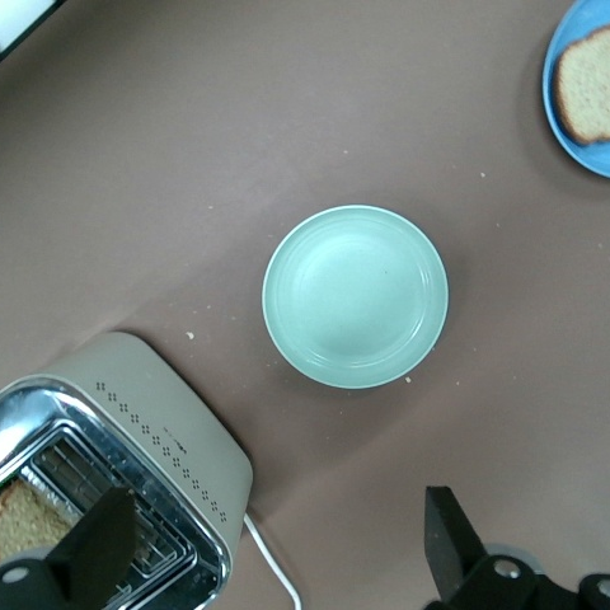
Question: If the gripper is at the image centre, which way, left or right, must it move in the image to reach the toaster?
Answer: Left.

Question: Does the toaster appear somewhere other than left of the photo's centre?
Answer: No.

